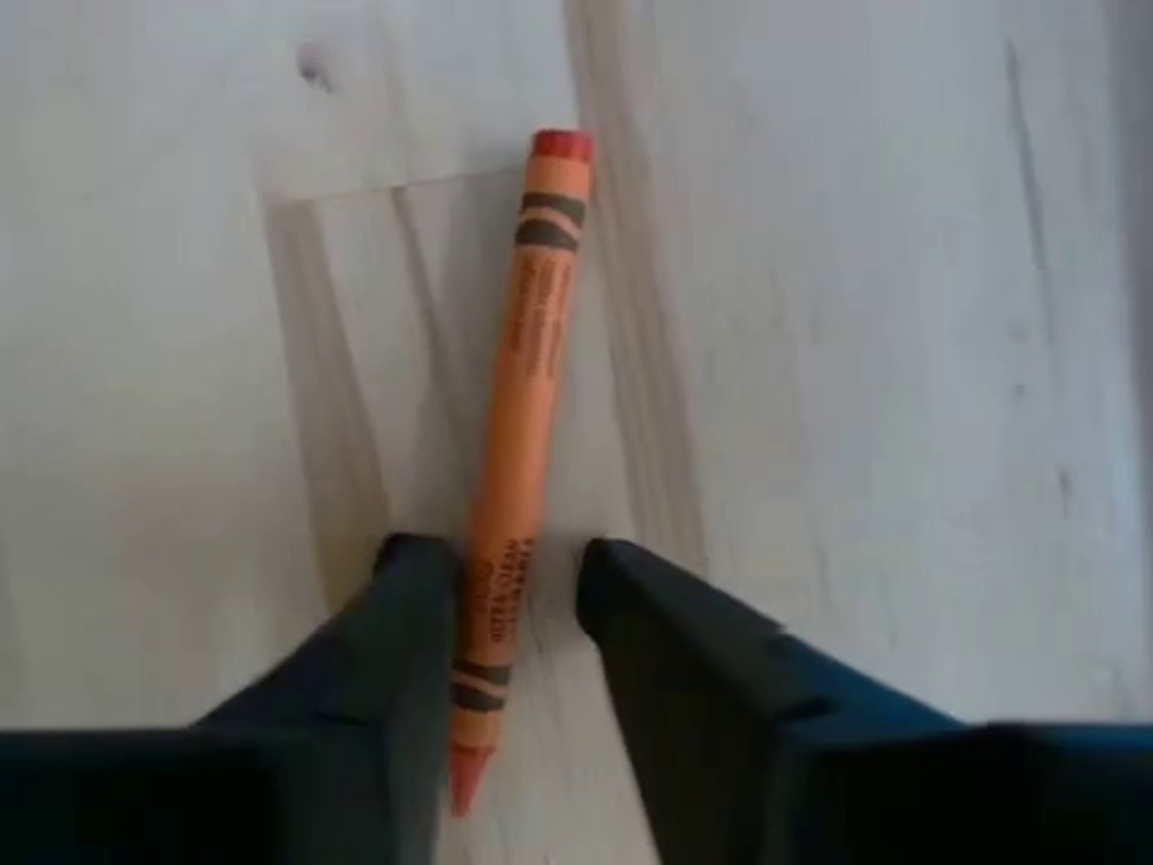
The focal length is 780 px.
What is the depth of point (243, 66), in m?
0.08
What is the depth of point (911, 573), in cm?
8.8
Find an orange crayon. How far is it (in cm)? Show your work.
Location: (517, 481)
Endpoints: (462, 814), (564, 132)
Span in pixels = √((564 - 462)² + (814 - 132)²) = 690 px
True span ≈ 7.2 cm
Depth = focal length × true span / span in pixels = 780 × 7.2 / 690 = 8.1 cm
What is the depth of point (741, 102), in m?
0.08
